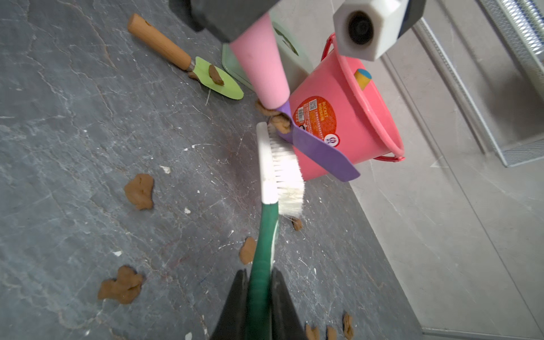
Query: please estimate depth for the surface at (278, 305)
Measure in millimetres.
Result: 70 millimeters.
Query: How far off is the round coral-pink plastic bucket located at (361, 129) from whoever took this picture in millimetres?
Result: 269 millimeters.
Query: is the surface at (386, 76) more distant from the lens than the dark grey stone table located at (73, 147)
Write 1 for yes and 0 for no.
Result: 1
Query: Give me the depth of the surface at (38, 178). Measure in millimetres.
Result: 151 millimeters.
